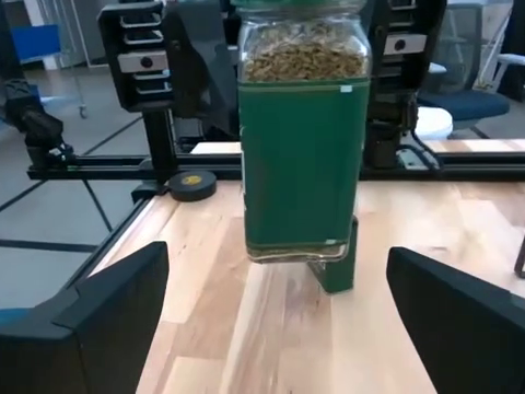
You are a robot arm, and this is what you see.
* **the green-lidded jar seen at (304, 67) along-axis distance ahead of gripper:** 21 mm
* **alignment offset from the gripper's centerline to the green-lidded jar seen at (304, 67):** right: 8 mm / up: 56 mm
